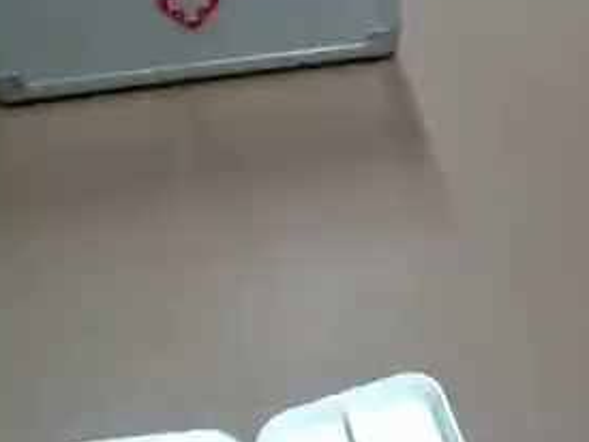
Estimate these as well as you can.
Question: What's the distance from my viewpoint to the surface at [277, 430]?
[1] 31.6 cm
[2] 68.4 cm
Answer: [1] 31.6 cm

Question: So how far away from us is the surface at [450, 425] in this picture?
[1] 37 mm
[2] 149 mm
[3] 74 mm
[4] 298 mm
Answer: [4] 298 mm

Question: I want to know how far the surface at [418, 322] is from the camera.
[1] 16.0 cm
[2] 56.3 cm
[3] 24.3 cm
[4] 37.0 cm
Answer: [4] 37.0 cm

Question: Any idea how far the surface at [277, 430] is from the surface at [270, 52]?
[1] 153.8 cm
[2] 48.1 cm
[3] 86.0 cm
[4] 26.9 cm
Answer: [4] 26.9 cm

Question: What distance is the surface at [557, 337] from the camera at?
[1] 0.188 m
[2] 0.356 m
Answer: [2] 0.356 m

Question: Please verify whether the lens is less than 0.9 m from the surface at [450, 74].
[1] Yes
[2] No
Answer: [1] Yes

